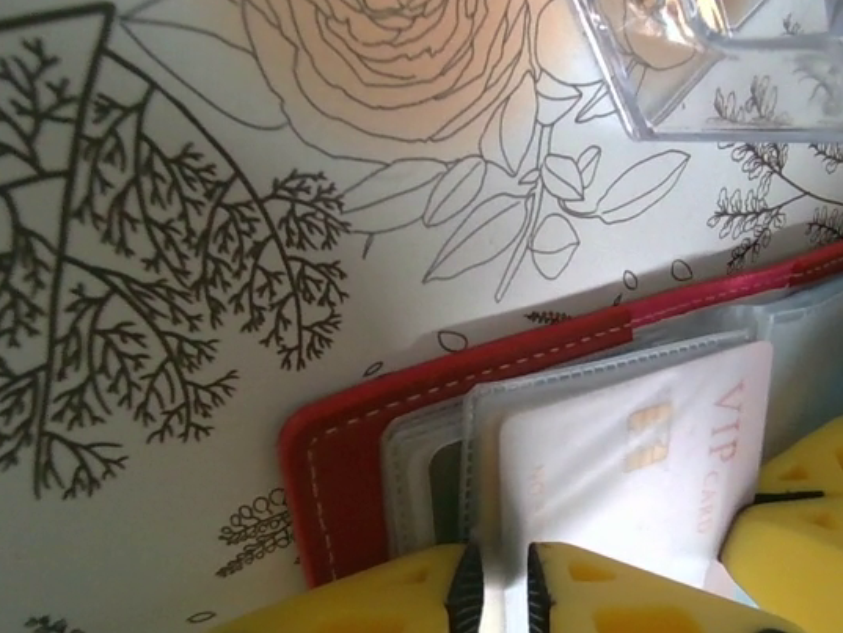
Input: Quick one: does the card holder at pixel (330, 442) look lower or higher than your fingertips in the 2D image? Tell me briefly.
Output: The card holder at pixel (330, 442) is higher in the 2D image.
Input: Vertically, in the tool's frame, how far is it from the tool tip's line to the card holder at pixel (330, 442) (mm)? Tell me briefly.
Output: 26 millimeters up in the wrist view.
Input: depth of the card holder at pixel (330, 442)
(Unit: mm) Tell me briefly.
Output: Roughly 79 millimeters from the viewpoint.
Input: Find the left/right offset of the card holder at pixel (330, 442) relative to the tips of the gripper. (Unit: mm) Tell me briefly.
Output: 22 millimeters left, roughly.
